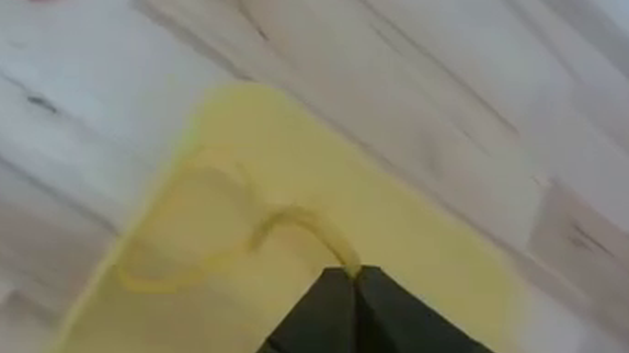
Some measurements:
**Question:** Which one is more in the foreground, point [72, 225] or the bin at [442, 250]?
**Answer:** The closer one is point [72, 225].

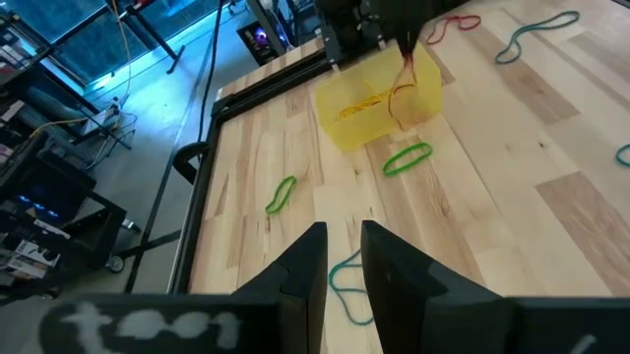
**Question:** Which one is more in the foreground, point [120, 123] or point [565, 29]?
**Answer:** The closer one is point [565, 29].

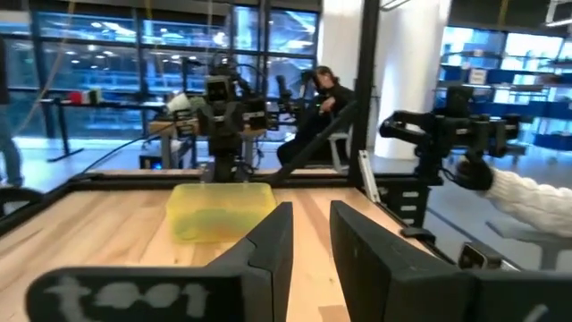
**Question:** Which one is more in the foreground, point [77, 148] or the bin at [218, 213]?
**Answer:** The closer one is the bin at [218, 213].

